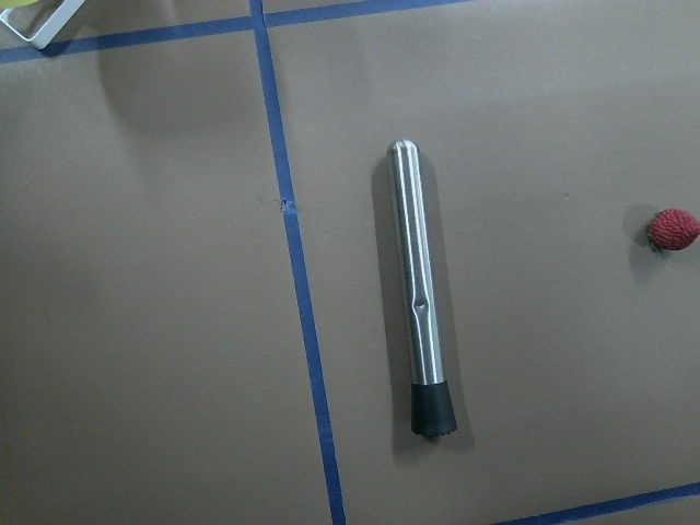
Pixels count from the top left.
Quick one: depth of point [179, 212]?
Depth: 36.3cm.
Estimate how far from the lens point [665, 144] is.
It's roughly 38.7cm from the lens.
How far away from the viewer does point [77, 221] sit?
Around 35.8cm.
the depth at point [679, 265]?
38.8cm.
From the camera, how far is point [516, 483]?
Looks like 38.0cm.
